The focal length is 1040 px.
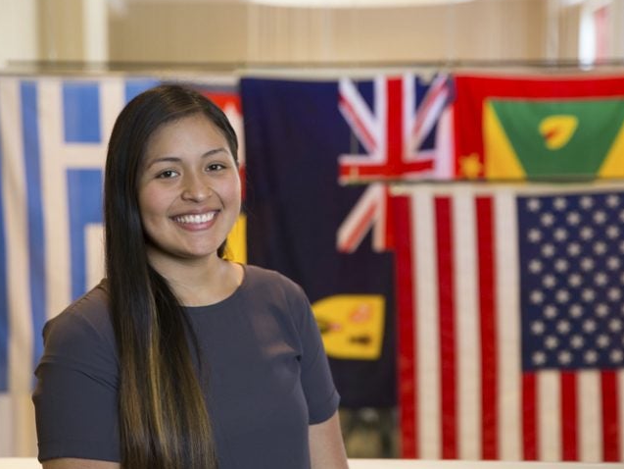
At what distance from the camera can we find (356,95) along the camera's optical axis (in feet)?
14.1

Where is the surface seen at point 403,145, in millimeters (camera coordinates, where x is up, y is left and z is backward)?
(371, -381, -4347)

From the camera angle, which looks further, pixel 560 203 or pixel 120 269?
pixel 560 203

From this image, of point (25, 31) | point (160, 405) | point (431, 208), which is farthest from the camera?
point (25, 31)

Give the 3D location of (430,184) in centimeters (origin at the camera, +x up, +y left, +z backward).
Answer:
(20, -48, -421)

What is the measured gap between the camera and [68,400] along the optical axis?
1.28m

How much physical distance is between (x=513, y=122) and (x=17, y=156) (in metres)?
2.04

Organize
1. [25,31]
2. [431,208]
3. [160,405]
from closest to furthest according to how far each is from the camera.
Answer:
[160,405], [431,208], [25,31]

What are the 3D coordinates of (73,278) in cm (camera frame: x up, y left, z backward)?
(-18, 98, -427)

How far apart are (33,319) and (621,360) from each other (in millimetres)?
2398

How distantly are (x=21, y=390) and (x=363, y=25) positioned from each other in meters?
2.79

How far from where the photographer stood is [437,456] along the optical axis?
4.26 metres

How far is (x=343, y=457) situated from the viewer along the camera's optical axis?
1.61 m

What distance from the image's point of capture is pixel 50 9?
17.9ft

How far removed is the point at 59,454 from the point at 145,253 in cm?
28

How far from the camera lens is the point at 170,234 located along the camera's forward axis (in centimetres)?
140

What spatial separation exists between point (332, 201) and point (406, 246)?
1.20ft

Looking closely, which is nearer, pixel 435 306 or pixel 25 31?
pixel 435 306

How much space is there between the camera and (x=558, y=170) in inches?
171

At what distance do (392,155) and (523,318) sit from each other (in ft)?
2.83

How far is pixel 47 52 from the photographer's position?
5.48m

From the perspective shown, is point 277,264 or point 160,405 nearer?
point 160,405

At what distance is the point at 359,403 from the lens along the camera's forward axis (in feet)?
14.3
